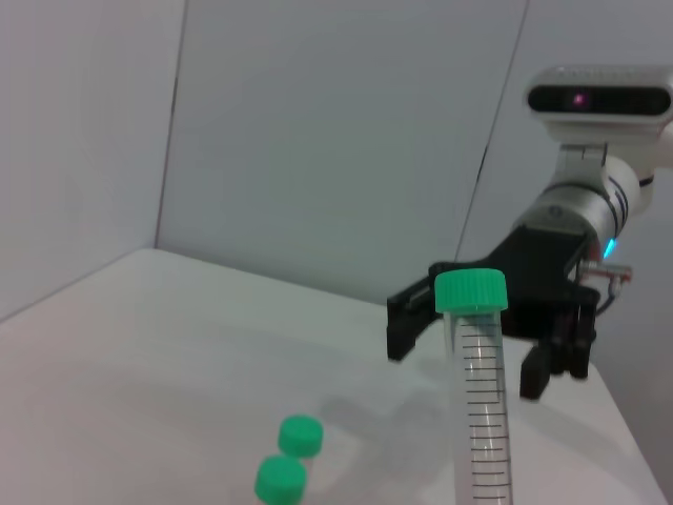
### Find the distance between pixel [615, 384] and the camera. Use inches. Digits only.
32.8

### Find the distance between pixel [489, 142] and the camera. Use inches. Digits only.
30.1

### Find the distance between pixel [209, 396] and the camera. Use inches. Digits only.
21.1

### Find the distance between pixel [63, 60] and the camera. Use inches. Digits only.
21.9

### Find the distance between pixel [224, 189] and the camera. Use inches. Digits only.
32.4

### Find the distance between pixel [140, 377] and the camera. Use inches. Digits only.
21.2

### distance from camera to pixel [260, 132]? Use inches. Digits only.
31.3

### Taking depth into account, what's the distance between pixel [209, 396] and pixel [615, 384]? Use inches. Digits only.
21.9

